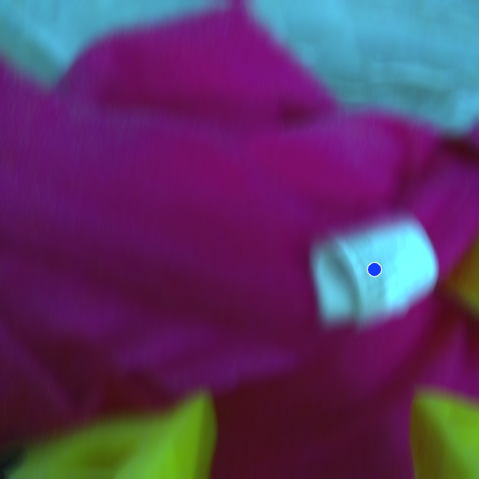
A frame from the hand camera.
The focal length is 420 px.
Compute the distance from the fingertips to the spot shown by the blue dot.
The fingertips are 36 millimeters from the spot shown by the blue dot.
